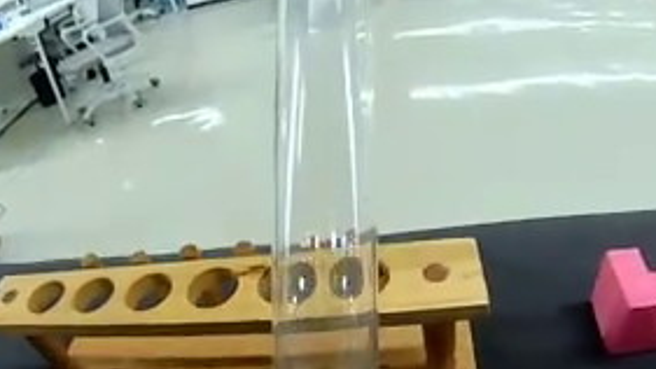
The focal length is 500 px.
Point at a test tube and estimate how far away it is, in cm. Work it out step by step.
Location: (320, 281)
Endpoints: (276, 354), (377, 354)
Size in the image = 377 - 276 = 101 px
Actual size ≈ 1.9 cm
Depth = focal length × actual size / size in the image = 500 × 1.9 / 101 = 9.4 cm
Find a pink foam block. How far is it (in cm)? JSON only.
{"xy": [647, 309], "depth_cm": 20.4}
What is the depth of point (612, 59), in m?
2.459
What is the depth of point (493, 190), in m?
1.702
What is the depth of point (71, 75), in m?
2.733
